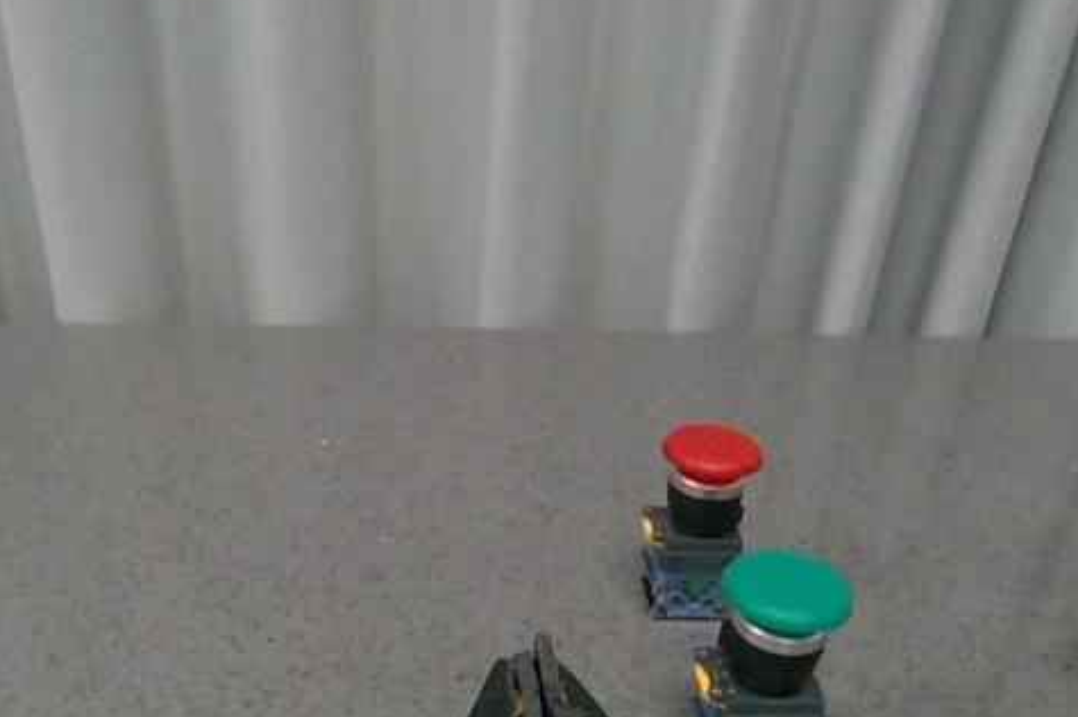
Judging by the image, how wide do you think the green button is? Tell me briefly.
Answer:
Looks like 0.037 m.
